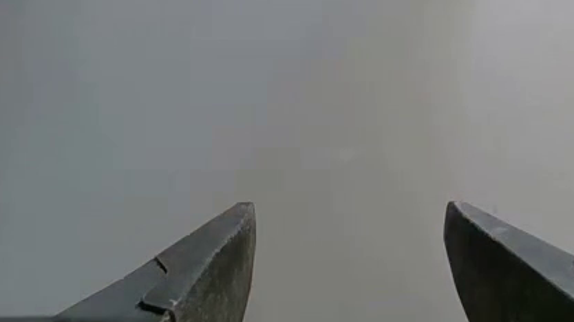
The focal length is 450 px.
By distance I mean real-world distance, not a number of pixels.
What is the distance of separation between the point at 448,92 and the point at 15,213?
0.283 meters

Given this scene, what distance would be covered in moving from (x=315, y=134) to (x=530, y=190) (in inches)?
5.30

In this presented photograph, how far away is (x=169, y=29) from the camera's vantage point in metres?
0.337

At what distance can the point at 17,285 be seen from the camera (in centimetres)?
26.6

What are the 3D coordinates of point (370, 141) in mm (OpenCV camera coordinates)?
(53, -13, 281)

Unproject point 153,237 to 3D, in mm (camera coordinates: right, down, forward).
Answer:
(-77, 45, 269)

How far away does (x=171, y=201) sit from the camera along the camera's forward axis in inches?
10.94

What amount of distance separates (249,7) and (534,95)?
21.2cm

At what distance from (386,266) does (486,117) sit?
0.118m

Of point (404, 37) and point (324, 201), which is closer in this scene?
point (324, 201)

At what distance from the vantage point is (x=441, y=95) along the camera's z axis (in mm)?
290

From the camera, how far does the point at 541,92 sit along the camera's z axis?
283 mm

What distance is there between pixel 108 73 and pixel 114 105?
0.029 metres

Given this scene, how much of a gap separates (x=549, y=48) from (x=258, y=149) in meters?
0.214

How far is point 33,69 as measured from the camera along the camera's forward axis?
0.333 meters

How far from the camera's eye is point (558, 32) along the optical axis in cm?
30.2

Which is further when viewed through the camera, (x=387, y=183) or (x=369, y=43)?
(x=369, y=43)

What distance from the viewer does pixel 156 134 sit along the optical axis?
299mm

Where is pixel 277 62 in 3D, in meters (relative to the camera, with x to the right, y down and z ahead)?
(-0.006, -0.069, 0.314)

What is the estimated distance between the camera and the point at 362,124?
0.287m
